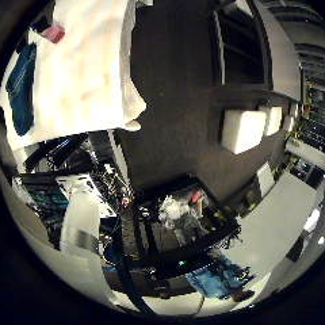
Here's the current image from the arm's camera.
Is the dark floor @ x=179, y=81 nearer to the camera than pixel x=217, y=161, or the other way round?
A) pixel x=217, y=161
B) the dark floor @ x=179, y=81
B) the dark floor @ x=179, y=81
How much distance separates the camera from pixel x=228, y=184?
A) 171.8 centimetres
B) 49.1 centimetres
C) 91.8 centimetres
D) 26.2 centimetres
A) 171.8 centimetres
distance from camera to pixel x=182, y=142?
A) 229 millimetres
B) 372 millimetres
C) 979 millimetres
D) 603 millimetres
C) 979 millimetres
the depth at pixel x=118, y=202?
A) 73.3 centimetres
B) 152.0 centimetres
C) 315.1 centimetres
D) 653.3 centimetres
A) 73.3 centimetres
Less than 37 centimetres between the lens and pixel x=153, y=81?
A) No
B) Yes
A) No
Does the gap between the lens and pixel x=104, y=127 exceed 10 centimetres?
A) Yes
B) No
A) Yes
